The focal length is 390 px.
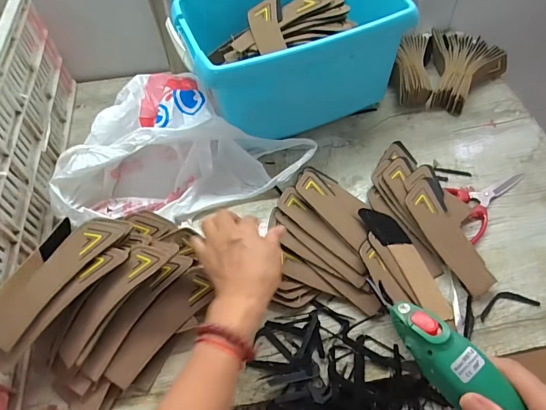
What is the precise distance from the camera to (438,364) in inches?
11.73

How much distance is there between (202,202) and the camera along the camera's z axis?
56.9 centimetres

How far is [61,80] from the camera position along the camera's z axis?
0.708 m

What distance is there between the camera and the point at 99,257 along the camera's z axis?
0.426m

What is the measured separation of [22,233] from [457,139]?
2.096 ft

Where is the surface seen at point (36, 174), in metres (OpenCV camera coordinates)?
(-0.336, -0.043, 0.565)

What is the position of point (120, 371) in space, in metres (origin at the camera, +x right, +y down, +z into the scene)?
(-0.162, 0.177, 0.420)

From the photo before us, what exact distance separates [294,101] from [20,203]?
40.0 centimetres

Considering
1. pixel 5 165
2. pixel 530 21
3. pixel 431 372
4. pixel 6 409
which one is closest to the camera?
pixel 431 372

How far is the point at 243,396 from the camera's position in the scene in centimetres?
41.9

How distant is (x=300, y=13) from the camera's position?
576 mm

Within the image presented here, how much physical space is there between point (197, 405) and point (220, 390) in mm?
24

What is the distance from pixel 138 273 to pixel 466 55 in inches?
25.05

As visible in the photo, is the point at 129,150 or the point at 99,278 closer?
the point at 99,278

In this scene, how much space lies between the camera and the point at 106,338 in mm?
420

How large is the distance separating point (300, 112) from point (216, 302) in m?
0.347

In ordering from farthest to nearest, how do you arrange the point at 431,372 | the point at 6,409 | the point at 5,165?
the point at 5,165 > the point at 6,409 > the point at 431,372

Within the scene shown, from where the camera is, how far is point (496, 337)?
17.20 inches

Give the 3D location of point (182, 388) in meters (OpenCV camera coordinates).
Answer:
(-0.071, 0.143, 0.308)

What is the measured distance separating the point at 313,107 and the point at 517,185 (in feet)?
1.062

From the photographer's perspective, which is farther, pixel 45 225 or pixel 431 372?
pixel 45 225

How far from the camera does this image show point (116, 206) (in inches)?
21.76

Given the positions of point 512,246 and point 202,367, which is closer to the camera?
point 202,367
